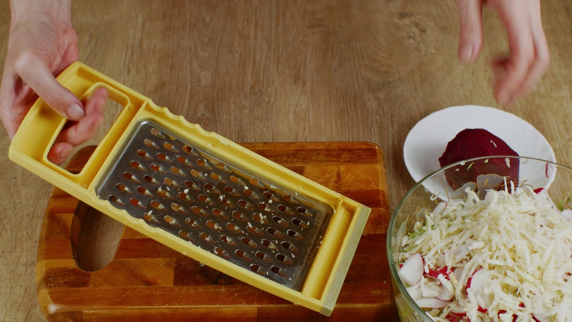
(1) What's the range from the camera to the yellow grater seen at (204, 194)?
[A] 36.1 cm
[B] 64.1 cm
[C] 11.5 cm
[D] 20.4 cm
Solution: B
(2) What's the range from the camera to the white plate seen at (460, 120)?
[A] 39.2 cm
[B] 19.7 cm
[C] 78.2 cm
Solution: C
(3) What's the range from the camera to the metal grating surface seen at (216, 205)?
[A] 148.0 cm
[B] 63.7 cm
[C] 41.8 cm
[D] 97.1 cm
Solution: B
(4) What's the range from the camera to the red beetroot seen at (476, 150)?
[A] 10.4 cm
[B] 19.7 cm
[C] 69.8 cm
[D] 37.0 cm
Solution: C
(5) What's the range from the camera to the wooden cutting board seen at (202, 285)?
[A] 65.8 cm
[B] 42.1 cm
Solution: A
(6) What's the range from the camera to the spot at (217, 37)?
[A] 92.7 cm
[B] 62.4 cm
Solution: A
